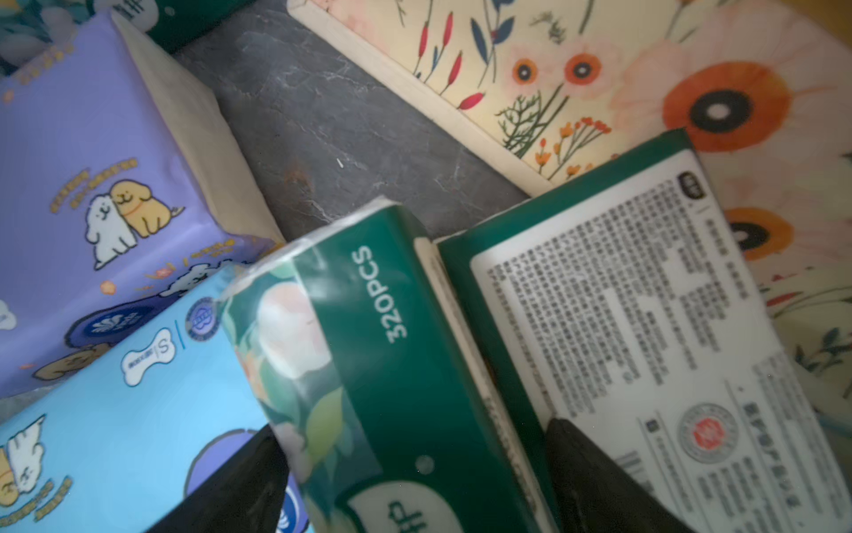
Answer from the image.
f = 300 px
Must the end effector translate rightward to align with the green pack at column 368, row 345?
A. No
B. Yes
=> A.
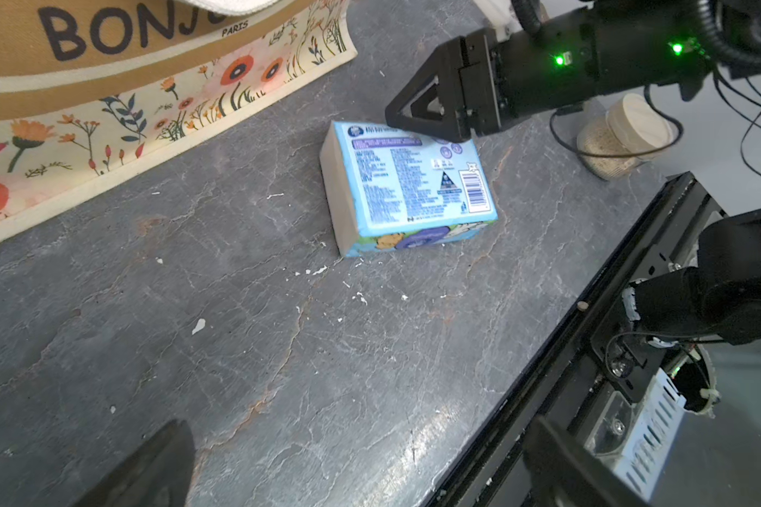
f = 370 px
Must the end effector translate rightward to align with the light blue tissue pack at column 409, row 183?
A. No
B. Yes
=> B.
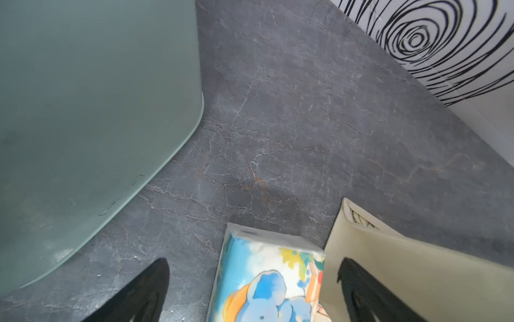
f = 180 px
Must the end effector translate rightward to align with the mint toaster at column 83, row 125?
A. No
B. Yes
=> A.
